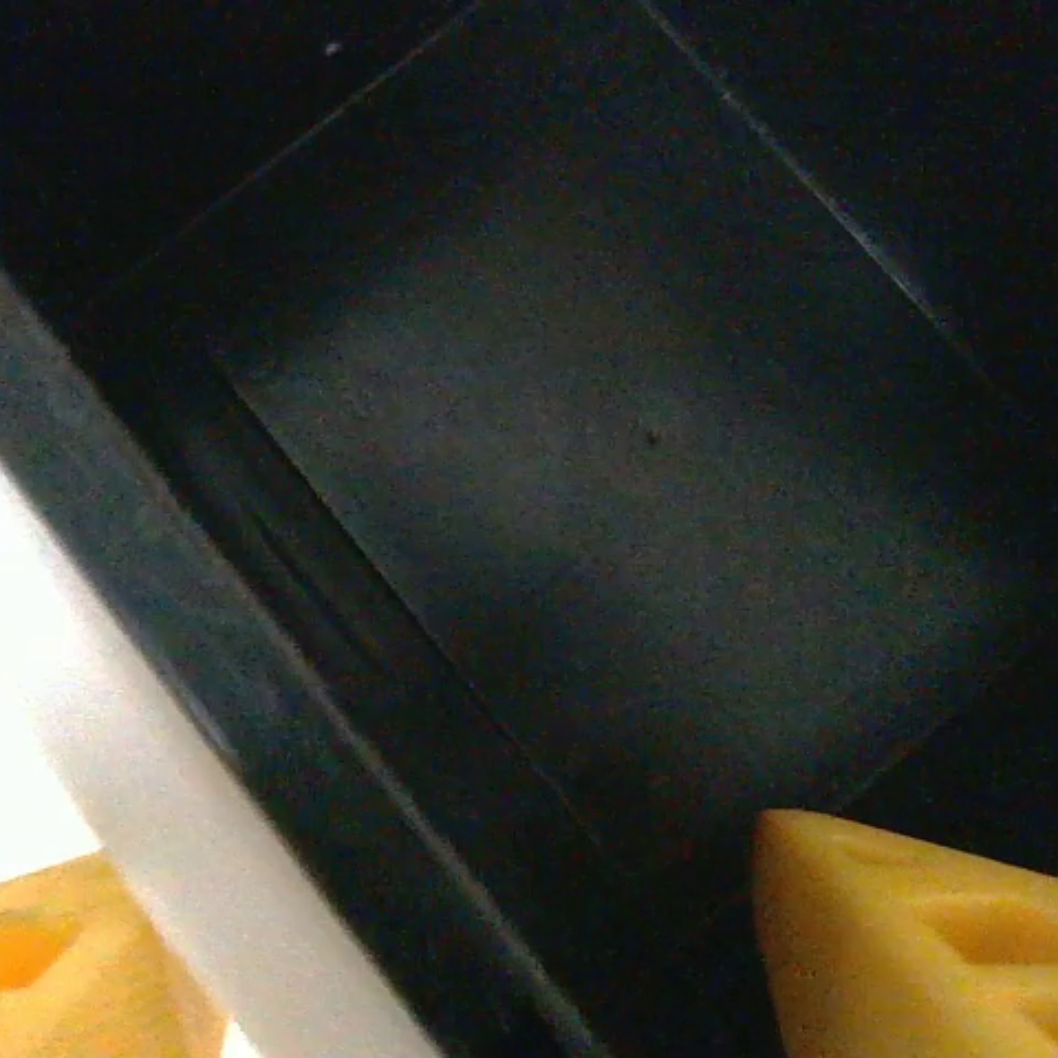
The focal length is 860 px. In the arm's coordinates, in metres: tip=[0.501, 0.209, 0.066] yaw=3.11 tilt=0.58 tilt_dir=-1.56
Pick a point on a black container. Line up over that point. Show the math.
Black container: at (673, 406)
Going straight down, the gripper lands at: (507, 794)
Offset right in the image: about 0.029 m
Offset up in the image: about 0.062 m
Image right, in the arm's axes = (cos(yaw), sin(yaw)) = (cos(3.11), sin(3.11)) = (-1.000, 0.032)
Image up, in the arm's axes = (-sin(yaw), cos(yaw)) = (-0.032, -1.000)
Move = offset right * image right + offset up * image up = 0.029 * (-1.000, 0.032) + 0.062 * (-0.032, -1.000) = (-0.031, -0.061) m
New position = tip + move = (0.501, 0.209) + (-0.031, -0.061) = (0.470, 0.148) m
Length of the move = sqrt((-0.031)^2 + (-0.061)^2) = 0.068 m
Lined up to begin with (within 0.02 m)? 0.068 >= 0.02, so no
